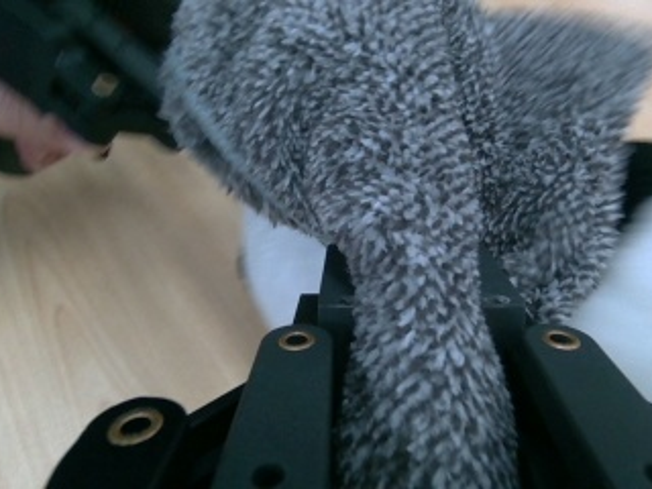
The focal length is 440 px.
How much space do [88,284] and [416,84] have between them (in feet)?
0.71

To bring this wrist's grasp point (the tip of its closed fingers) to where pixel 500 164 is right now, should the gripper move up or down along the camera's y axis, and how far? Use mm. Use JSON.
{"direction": "up", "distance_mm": 29}

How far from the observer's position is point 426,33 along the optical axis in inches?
3.36

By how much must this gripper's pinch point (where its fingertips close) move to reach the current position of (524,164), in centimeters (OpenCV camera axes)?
(3.6, -2.9, 0.8)

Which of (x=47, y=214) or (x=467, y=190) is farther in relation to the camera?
(x=47, y=214)

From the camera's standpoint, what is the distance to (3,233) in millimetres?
262

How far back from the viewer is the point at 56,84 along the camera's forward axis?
15.5cm

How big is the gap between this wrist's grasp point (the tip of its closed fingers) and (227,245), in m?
0.15

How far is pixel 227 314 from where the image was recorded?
0.726ft

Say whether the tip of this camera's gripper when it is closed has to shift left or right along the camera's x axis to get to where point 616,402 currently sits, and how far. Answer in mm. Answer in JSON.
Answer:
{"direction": "right", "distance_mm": 20}

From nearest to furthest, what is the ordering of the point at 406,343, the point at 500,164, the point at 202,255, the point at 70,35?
the point at 406,343, the point at 500,164, the point at 70,35, the point at 202,255

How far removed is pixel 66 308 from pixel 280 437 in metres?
0.22

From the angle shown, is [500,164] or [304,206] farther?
[500,164]

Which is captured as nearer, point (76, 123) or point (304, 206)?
point (304, 206)

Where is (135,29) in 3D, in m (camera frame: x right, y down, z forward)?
(-0.069, -0.079, 0.167)

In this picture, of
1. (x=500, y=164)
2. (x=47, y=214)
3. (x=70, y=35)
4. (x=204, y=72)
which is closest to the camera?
(x=204, y=72)

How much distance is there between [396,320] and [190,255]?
7.39 inches

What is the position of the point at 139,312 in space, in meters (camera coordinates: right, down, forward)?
(-0.092, 0.034, 0.229)

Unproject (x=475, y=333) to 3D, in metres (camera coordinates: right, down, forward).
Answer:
(0.024, 0.014, 0.069)

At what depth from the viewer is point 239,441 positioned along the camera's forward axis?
54 millimetres

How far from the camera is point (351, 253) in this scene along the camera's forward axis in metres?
0.08

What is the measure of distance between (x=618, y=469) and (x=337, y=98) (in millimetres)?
73

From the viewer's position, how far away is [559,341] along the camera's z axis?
7.2 centimetres

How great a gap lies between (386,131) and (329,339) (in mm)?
40

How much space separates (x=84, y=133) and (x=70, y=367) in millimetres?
118

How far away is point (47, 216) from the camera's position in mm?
264

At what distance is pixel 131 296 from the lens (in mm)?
233
